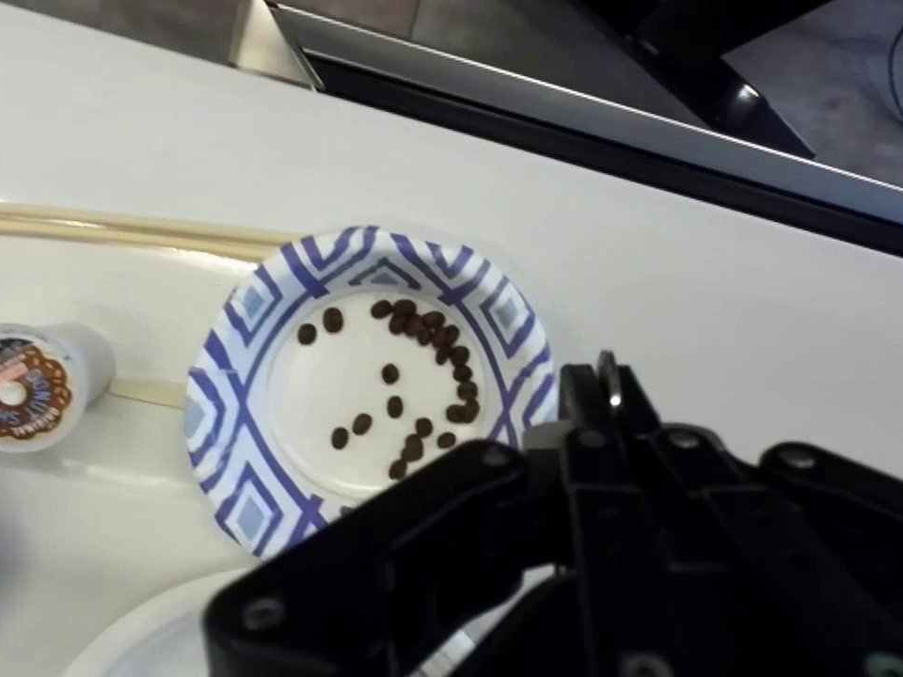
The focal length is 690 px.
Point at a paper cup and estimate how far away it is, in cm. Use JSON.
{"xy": [26, 372], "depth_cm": 25.3}
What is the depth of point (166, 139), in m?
0.287
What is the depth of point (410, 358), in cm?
31.3
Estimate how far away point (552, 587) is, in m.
0.092
